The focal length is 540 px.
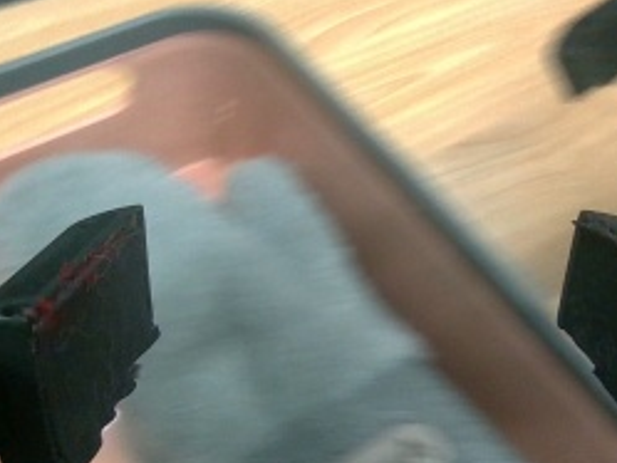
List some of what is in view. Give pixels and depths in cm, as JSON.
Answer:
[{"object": "mitten", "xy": [278, 360], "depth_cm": 17.7}]

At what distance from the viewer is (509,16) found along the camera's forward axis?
0.38 metres

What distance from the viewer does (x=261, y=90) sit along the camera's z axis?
0.791 feet

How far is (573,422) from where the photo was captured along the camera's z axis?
0.16 m

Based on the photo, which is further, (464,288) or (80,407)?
(464,288)

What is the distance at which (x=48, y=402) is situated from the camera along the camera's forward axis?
0.218 feet

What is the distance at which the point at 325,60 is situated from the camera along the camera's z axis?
347mm

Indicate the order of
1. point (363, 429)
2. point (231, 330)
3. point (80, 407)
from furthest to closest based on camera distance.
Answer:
1. point (231, 330)
2. point (363, 429)
3. point (80, 407)

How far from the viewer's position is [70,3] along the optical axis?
36.9 cm

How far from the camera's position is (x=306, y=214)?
214mm

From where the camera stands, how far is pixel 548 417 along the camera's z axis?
0.540 ft

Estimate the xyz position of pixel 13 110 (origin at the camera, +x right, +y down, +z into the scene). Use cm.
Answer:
(-17.1, -7.0, 30.8)

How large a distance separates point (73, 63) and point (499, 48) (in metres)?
0.27

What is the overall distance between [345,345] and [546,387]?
63 millimetres

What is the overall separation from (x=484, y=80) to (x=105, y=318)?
319 millimetres

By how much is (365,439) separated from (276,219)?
0.09 m

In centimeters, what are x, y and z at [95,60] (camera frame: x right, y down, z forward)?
(-8.8, -7.0, 21.9)

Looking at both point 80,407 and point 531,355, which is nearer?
point 80,407
